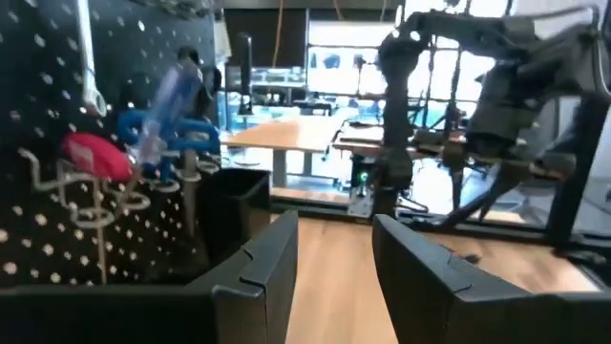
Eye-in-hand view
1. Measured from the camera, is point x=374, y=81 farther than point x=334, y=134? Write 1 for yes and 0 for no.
1
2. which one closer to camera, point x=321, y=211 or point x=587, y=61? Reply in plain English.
In the depth comparison of point x=321, y=211 and point x=587, y=61, the closer one is point x=587, y=61.
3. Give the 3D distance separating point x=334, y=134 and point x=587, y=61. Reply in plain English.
Measured in 3D, the distance from point x=334, y=134 to point x=587, y=61 is 216.0 cm.
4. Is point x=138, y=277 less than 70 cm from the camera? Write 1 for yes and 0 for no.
1
